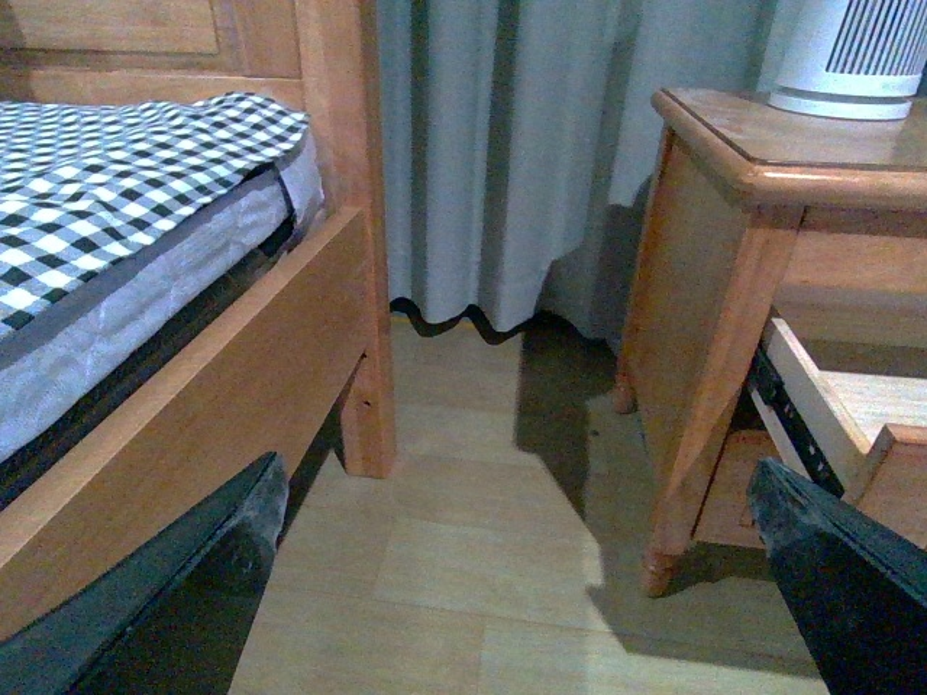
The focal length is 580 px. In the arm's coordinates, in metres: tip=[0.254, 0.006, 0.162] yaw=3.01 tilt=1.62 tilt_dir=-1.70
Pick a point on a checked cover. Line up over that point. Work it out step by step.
Checked cover: at (118, 188)
Going straight down, the gripper lands: below the image
Offset right in the image ~ -0.198 m
Offset up in the image ~ 0.243 m
Image right, in the arm's axes = (cos(yaw), sin(yaw)) = (cos(3.01), sin(3.01)) = (-0.991, 0.131)
Image up, in the arm's axes = (-sin(yaw), cos(yaw)) = (-0.131, -0.991)
Move = offset right * image right + offset up * image up = -0.198 * (-0.991, 0.131) + 0.243 * (-0.131, -0.991) = (0.164, -0.267) m
New position = tip + move = (0.254, 0.006) + (0.164, -0.267) = (0.418, -0.261) m
Distance to move = sqrt(0.164**2 + (-0.267)**2) = 0.313 m
Lined up already (within 0.02 m)? 0.313 >= 0.02, so no
